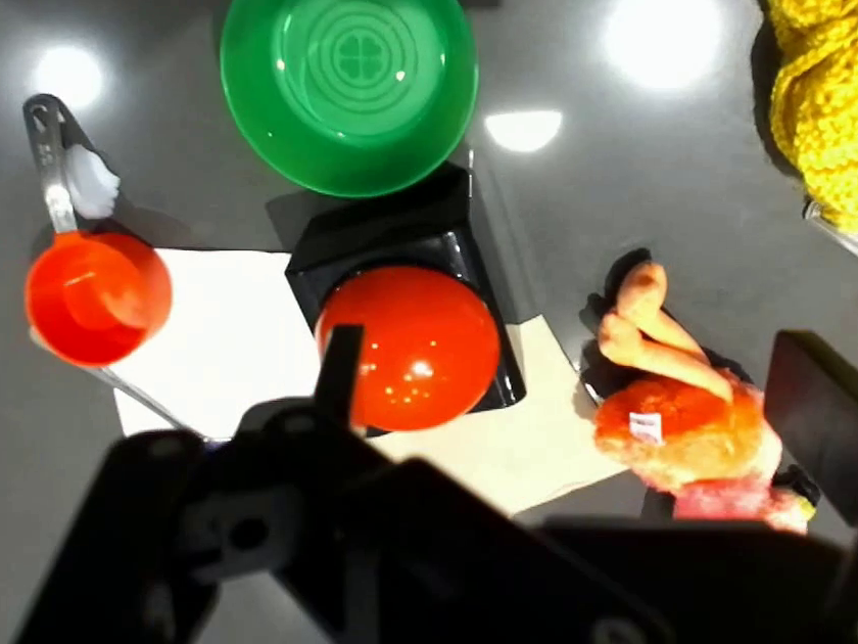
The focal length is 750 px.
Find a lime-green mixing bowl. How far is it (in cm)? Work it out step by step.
Position in the image: (347, 54)
Edges: (221, 65), (476, 65)
Apparent span = 476 - 221 = 255 px
Real span: about 12.0 cm
Depth = focal length * real span / apparent span = 750 * 12.0 / 255 = 35.3 cm
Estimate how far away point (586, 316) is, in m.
0.46
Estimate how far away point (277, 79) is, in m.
0.38
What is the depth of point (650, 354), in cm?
42.7
